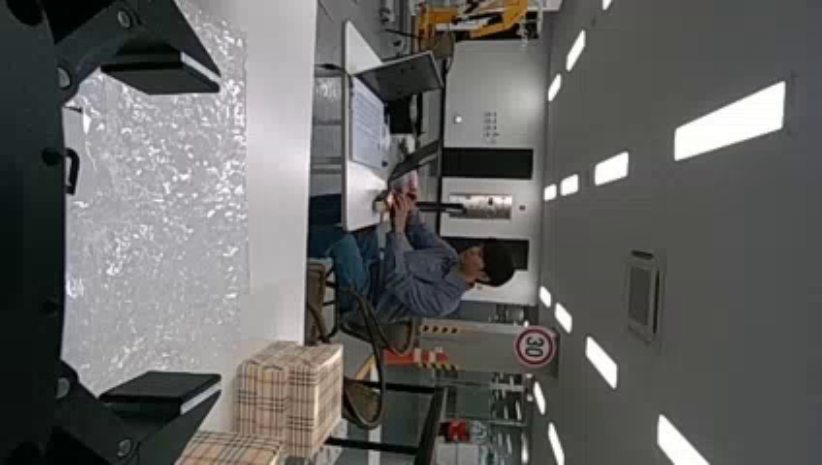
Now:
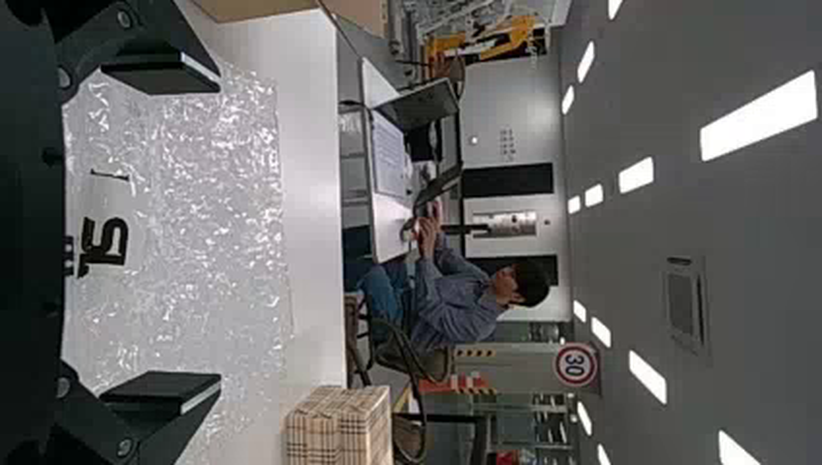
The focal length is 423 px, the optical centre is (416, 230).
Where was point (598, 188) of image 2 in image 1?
[574, 179]
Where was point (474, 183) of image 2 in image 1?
[453, 162]
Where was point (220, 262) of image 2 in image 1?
[177, 207]
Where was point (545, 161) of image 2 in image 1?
[526, 147]
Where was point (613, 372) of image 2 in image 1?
[570, 357]
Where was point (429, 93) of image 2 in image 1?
[411, 65]
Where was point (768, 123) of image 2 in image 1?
[738, 128]
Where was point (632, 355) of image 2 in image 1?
[590, 341]
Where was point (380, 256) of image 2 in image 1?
[350, 225]
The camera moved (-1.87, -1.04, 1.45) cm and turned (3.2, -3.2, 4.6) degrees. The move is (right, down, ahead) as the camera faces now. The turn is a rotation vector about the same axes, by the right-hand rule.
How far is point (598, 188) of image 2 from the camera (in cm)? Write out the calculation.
In image 1: (574, 179)
Lens distortion: small
With the camera's turn undone = (574, 179) rotated by (-3.2, 3.2, -4.6) degrees = (597, 188)
Parallax in x = 597 - 598 = -1 px, too small to triangulate
Depth ≈ 635.9 cm
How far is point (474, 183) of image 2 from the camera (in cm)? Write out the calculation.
In image 1: (453, 162)
Lens distortion: small
With the camera's turn undone = (453, 162) rotated by (-3.2, 3.2, -4.6) degrees = (472, 182)
Parallax in x = 472 - 474 = -2 px, too small to triangulate
Depth ≈ 868.0 cm
